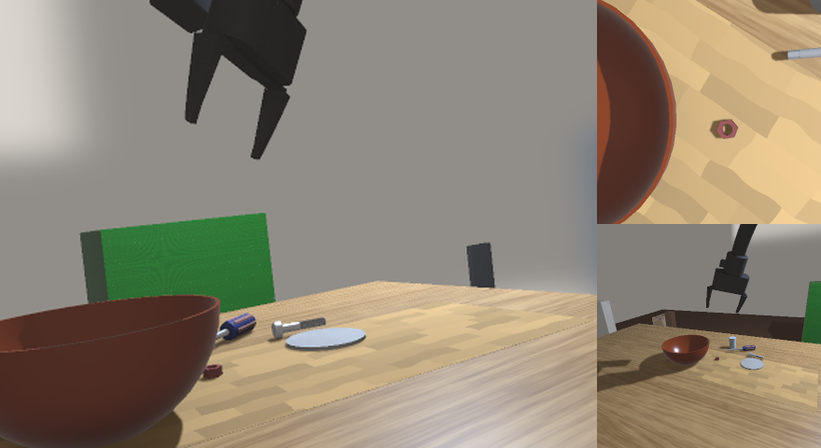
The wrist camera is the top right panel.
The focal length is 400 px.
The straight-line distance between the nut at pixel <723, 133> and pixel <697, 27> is 10.0 centimetres.
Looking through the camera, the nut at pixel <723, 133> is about 35.6 centimetres away.
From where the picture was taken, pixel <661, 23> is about 37.2 centimetres away.
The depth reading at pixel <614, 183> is 36.6 centimetres.
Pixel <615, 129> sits 38.1 centimetres from the camera.
